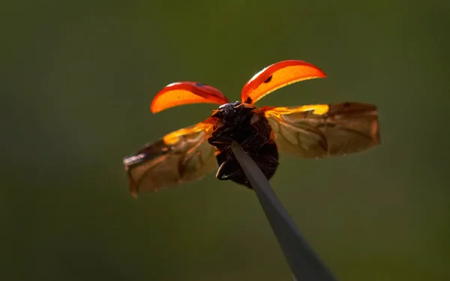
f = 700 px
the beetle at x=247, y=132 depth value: 5 centimeters
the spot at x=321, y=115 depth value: 5 centimeters
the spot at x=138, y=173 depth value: 5 centimeters
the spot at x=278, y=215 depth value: 4 centimeters
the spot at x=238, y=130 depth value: 5 centimeters
